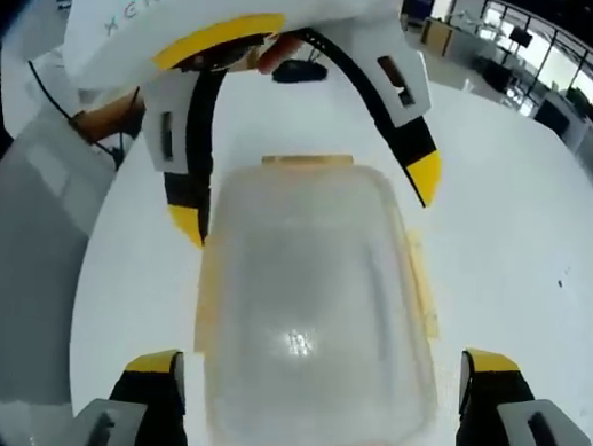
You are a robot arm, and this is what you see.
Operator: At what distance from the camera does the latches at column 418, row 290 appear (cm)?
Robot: 17.9 centimeters
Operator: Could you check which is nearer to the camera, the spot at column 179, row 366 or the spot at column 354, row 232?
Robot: the spot at column 179, row 366
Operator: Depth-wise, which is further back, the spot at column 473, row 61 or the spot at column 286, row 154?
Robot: the spot at column 473, row 61
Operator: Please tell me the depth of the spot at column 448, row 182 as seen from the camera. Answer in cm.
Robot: 25.0 centimeters
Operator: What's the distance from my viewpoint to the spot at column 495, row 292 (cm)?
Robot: 17.2 centimeters
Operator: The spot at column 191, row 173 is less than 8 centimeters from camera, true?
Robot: no
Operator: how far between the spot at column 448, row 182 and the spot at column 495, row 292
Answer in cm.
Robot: 14.3 centimeters
